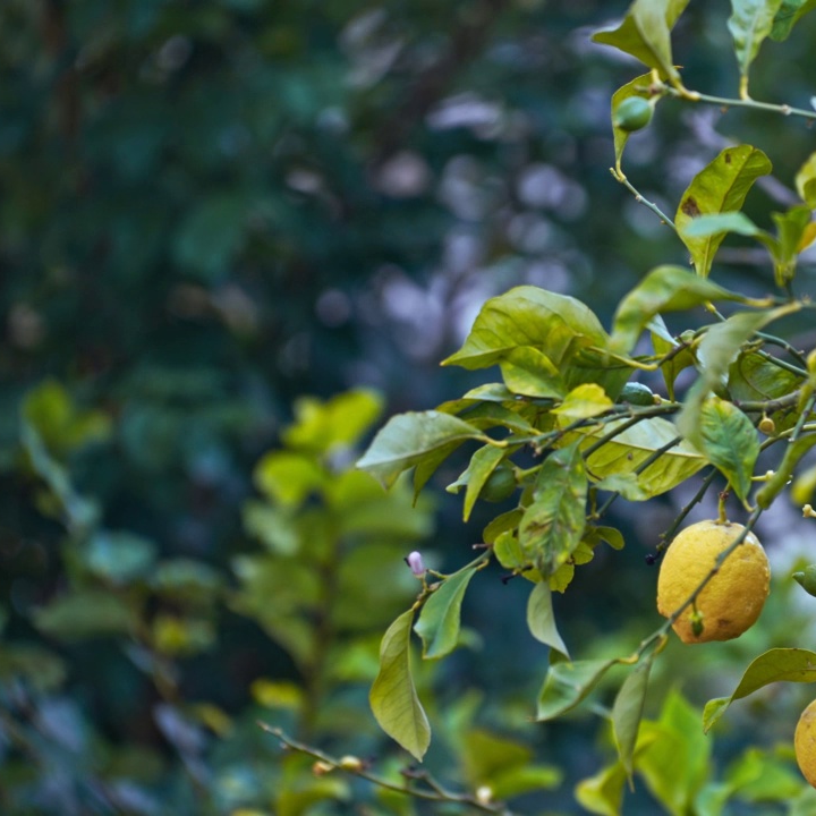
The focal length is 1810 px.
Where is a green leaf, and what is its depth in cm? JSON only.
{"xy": [529, 329], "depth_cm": 107.6}
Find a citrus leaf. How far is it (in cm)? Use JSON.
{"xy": [398, 691], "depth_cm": 110.0}
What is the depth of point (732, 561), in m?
1.066
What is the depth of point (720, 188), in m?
1.110
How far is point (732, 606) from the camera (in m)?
1.068
